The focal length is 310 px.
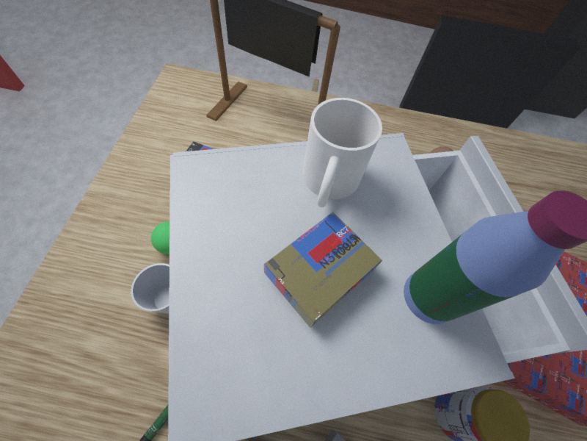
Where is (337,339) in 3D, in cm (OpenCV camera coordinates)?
(4.1, 11.0, 28.8)

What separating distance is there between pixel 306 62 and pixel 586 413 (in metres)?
0.805

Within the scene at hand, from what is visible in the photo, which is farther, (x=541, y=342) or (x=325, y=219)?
(x=541, y=342)

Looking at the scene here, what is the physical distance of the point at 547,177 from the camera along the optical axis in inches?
32.61

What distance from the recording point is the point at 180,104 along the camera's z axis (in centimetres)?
85.9

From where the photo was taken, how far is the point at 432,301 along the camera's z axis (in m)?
0.267

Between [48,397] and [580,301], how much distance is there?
3.231ft

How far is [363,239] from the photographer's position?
0.339 meters

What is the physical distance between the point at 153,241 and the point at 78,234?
0.618 ft

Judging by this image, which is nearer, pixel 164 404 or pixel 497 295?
pixel 497 295

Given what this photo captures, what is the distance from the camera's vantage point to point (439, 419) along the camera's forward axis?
1.732 ft

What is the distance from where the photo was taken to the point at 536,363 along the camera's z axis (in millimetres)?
548

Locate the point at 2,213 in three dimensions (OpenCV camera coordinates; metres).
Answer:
(-1.476, -0.035, 1.575)

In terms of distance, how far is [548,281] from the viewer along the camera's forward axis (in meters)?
0.350

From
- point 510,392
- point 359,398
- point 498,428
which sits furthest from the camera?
point 510,392

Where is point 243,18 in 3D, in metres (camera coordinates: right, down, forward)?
(-0.101, -0.411, 0.634)

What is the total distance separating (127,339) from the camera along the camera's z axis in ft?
1.860

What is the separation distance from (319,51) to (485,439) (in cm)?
255.6

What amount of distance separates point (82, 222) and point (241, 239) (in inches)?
20.70

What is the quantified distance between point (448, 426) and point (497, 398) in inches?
4.02

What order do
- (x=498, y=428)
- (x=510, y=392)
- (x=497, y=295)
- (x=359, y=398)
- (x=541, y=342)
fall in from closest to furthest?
(x=497, y=295)
(x=359, y=398)
(x=541, y=342)
(x=498, y=428)
(x=510, y=392)

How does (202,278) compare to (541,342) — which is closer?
(202,278)

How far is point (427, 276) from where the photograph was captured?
0.876ft
